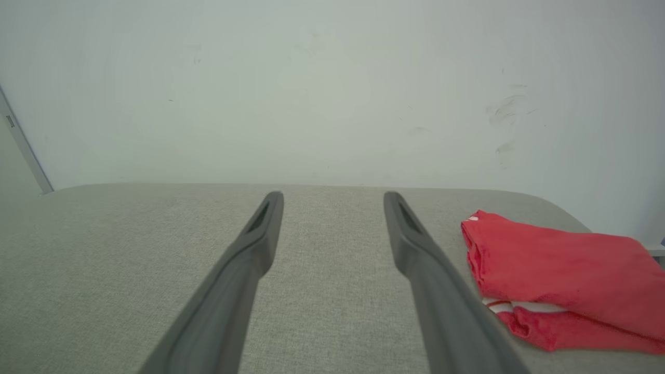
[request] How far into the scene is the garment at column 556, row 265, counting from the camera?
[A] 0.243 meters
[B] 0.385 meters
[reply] A
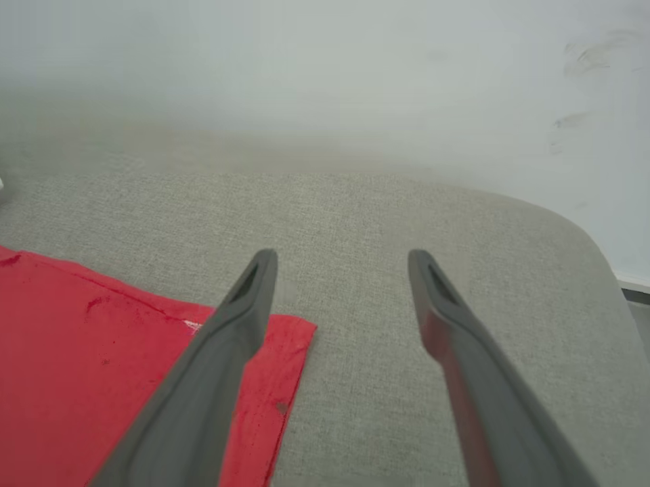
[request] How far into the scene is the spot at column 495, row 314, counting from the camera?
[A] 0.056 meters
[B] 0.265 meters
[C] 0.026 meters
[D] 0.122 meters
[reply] B
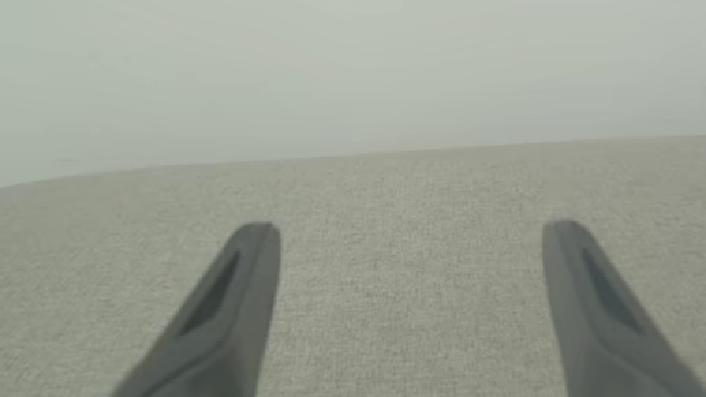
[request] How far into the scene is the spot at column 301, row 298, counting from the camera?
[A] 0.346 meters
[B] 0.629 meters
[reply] A
